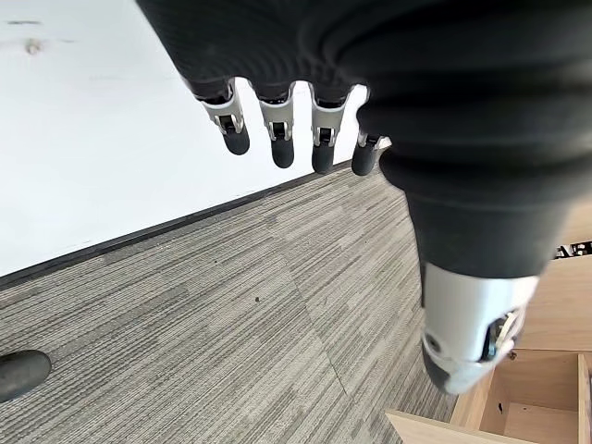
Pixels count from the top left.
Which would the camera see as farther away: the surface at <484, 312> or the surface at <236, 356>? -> The surface at <236, 356>
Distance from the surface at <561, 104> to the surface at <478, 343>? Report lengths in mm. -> About 58 mm
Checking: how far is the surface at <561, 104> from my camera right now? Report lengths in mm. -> About 48 mm
